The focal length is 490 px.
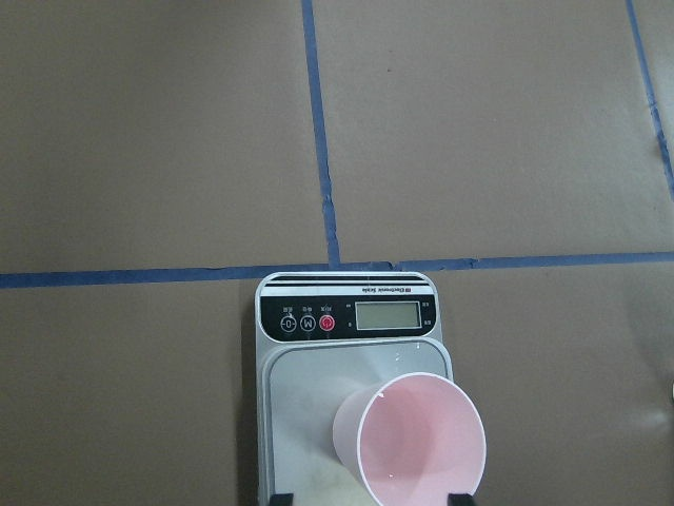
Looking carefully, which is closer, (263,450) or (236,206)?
(263,450)

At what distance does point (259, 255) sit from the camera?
0.40 metres

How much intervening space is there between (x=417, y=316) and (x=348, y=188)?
0.13 meters

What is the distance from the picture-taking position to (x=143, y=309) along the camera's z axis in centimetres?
36.4

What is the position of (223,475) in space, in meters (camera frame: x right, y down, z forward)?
(-0.082, 0.158, 0.352)

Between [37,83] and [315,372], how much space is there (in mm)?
310

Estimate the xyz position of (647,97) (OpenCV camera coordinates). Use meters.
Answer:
(0.364, -0.186, 0.573)

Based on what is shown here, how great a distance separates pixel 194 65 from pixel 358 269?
225 mm

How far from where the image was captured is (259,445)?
0.35 meters

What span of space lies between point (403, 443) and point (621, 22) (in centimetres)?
56.3

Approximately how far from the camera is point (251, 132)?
0.42 meters

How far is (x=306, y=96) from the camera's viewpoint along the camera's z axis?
0.44 meters

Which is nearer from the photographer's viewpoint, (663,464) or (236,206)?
(236,206)

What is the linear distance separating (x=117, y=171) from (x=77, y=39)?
0.12 m

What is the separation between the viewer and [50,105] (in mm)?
379

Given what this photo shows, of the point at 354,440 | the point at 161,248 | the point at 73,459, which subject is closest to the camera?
the point at 354,440

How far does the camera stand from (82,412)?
33.7cm

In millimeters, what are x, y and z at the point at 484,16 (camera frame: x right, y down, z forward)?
(160, -259, 529)

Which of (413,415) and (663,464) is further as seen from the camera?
(663,464)

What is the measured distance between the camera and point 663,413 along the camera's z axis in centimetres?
47.3

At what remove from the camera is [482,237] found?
18.21 inches

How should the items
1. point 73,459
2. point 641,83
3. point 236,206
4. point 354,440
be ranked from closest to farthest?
point 354,440
point 73,459
point 236,206
point 641,83

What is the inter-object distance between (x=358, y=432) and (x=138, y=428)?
6.30 inches
